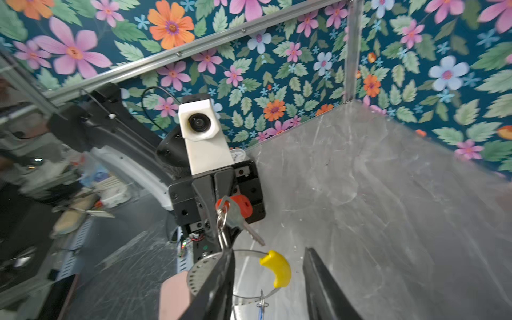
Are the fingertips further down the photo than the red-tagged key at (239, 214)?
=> yes
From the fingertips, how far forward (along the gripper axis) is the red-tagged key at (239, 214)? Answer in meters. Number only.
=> 0.057
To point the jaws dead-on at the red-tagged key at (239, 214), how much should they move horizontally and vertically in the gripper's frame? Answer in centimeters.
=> 2.4 left / 2.7 down
